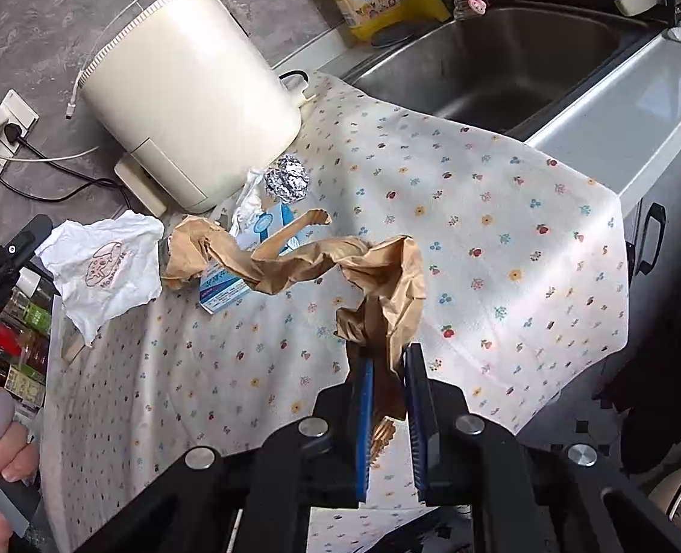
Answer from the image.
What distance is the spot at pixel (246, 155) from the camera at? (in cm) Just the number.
41.8
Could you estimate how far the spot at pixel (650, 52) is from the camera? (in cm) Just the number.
22.6
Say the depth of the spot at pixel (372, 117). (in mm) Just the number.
374
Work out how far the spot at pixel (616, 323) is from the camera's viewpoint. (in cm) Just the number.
24.8
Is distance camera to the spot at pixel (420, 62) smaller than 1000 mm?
yes
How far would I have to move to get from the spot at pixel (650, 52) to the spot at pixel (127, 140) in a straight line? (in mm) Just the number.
595
